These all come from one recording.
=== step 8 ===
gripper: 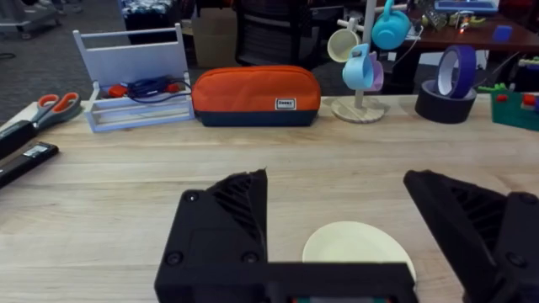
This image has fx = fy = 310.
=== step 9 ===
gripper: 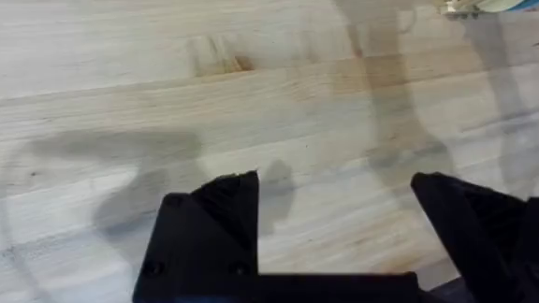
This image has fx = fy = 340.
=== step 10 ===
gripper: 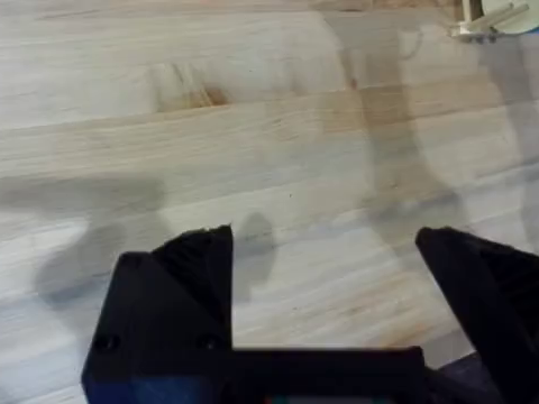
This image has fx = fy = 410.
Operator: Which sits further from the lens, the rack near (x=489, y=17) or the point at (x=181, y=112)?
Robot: The rack near (x=489, y=17) is the farther one.
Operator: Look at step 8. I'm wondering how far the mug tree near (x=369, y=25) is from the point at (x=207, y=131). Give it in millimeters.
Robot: Roughly 330 mm in a straight line.
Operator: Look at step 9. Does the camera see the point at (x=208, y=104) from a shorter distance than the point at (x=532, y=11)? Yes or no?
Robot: Yes
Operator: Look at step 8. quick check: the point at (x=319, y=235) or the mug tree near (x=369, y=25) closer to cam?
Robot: That's the point at (x=319, y=235).
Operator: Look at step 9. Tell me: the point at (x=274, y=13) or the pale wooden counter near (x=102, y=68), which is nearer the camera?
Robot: I'd say the pale wooden counter near (x=102, y=68).
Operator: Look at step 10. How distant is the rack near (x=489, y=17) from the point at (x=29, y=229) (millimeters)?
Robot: It's about 576 mm.
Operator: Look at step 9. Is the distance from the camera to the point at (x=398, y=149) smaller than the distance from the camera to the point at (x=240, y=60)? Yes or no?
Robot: No
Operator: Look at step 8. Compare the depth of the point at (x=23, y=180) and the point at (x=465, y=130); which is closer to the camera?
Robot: It's the point at (x=23, y=180).
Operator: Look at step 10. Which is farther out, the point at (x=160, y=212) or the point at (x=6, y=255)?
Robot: It's the point at (x=160, y=212).
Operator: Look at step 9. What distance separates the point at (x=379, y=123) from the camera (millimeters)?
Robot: Its depth is about 492 mm.
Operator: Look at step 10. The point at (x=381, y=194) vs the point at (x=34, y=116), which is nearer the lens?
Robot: The point at (x=34, y=116).
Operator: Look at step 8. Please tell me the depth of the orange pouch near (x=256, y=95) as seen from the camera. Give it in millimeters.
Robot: It's 541 mm away.
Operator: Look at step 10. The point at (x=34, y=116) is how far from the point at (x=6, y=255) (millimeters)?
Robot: approx 121 mm
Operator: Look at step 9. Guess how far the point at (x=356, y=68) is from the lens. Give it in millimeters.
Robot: I'd estimate 479 mm.
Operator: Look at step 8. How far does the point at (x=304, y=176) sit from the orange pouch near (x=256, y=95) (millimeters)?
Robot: My estimate is 178 mm.
